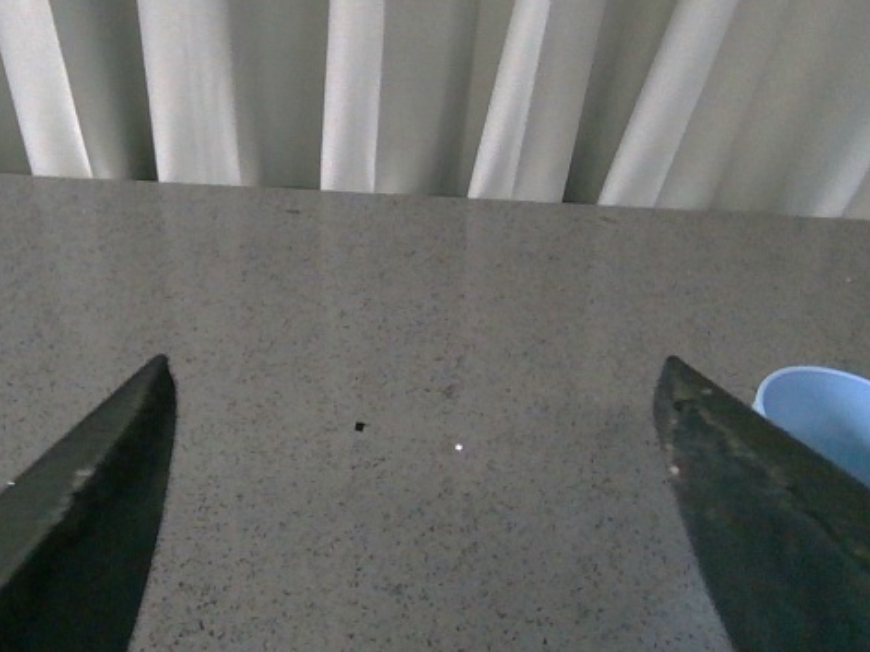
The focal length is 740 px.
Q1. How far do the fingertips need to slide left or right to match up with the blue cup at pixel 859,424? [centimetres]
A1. Right by 23.2 cm.

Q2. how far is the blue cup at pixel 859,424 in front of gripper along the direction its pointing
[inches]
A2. Approximately 6.6 in.

